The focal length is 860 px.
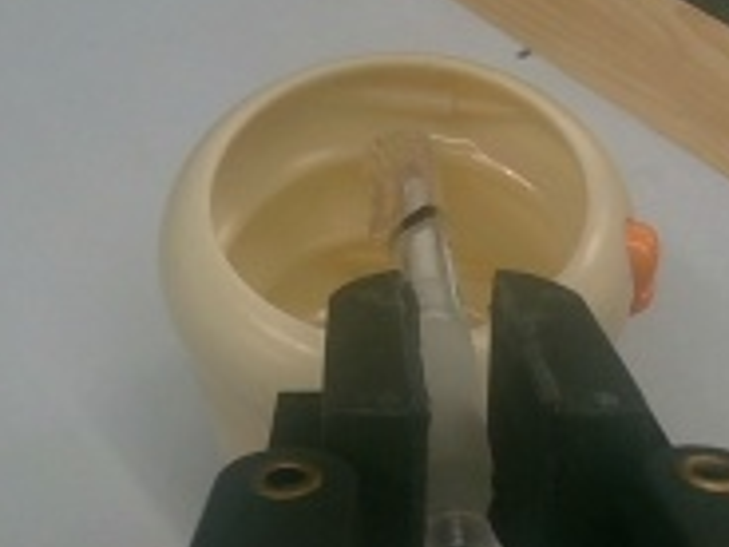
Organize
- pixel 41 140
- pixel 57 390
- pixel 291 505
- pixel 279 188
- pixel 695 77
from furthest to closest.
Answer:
pixel 695 77, pixel 41 140, pixel 57 390, pixel 279 188, pixel 291 505

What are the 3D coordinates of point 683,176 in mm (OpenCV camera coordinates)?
(118, -35, 318)

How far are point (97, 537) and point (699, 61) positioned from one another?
1.049ft

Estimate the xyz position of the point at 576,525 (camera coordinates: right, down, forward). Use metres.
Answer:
(0.019, 0.023, 0.076)

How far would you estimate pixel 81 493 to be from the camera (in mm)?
246

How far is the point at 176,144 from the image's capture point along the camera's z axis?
334 mm

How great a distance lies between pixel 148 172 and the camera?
1.067 feet

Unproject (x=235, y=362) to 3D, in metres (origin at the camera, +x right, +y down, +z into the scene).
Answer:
(-0.025, 0.018, 0.169)

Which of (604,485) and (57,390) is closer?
(604,485)

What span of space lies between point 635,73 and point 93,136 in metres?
0.231

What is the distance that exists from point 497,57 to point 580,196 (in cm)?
18.6

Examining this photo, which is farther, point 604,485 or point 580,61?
point 580,61

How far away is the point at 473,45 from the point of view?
36.4 cm

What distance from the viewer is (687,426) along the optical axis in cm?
25.4

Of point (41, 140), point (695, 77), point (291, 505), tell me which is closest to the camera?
point (291, 505)

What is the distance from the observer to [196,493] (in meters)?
0.245

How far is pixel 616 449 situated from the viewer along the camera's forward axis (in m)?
0.076

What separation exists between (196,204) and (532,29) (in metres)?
0.267

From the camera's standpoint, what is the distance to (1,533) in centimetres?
23.9

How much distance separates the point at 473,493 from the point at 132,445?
187mm

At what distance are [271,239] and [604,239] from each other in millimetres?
88

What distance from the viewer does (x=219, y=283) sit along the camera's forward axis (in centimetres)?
16.9
